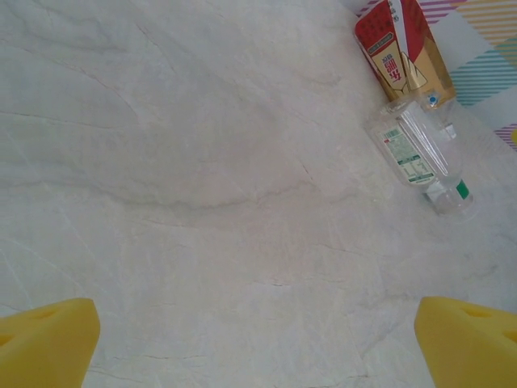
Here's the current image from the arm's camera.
Question: Can you see if the bottle at (x=414, y=139) is left of the fingertips?
(A) No
(B) Yes
Answer: A

Question: Along the tool's pointing axis, how far past the tip is the bottle at (x=414, y=139)?
(A) 730 millimetres
(B) 440 millimetres
(C) 265 millimetres
(D) 160 millimetres
Answer: C

